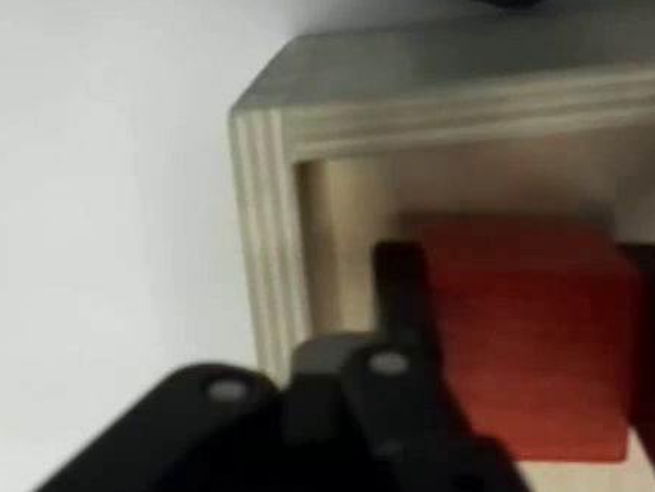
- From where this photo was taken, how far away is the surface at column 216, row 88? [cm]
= 30.8
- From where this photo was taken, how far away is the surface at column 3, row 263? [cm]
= 32.5
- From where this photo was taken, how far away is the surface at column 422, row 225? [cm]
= 17.6
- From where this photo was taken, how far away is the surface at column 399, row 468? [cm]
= 10.1
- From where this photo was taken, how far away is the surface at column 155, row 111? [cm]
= 31.1
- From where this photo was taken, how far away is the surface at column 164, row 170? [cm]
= 31.5
